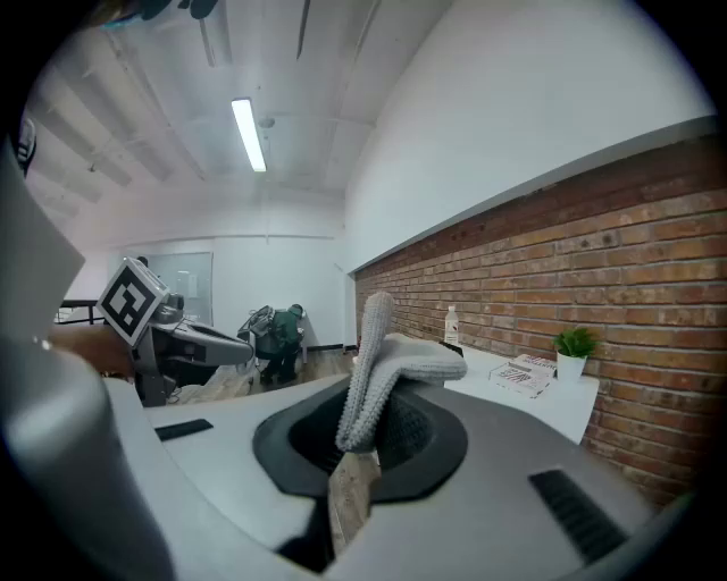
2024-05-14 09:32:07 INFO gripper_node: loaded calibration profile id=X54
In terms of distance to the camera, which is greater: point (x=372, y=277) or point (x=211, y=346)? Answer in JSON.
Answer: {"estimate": "point (x=372, y=277)"}
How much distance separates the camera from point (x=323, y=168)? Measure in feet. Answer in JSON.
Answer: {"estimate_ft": 8.9}
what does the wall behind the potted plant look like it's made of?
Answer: It looks like brick.
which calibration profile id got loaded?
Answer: X54
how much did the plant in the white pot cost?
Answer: Can't tell its price from the photo.
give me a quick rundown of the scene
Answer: A gripper is holding a grey knitted cloth item in the foreground, with a white table to the right carrying a bottle, some printed material and a potted plant. On the left there's robot hardware with a black and white square marker. Further back, someone in dark green is bent over near a white wall, under a ceiling strip light.
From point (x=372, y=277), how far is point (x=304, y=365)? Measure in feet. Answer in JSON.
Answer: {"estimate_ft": 5.4}
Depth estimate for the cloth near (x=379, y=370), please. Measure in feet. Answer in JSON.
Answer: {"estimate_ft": 0.3}
